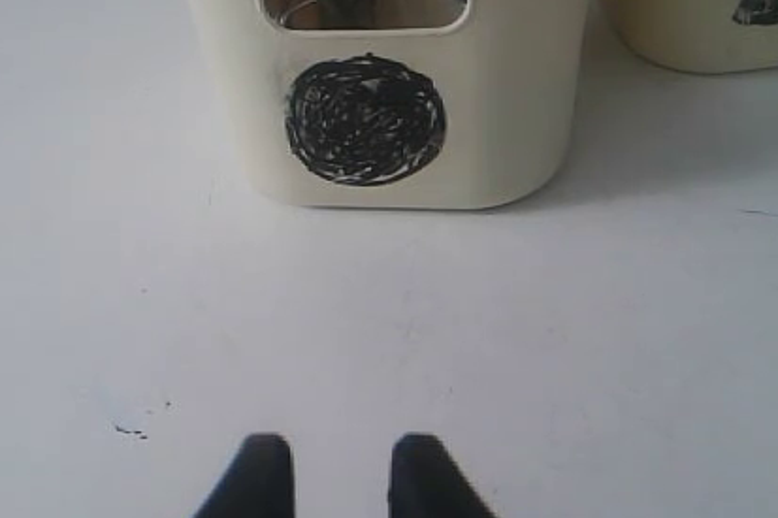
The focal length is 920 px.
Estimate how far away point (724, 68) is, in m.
0.504
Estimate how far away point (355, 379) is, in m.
0.362
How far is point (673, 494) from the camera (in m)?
0.306
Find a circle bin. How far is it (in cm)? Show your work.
Position in the image: (389, 115)
Edge pixels: (196, 26), (583, 26)
Apparent size = 583 - 196 = 387 px
Real size ≈ 15.9 cm
Depth = focal length * real size / apparent size = 920 * 15.9 / 387 = 37.8 cm
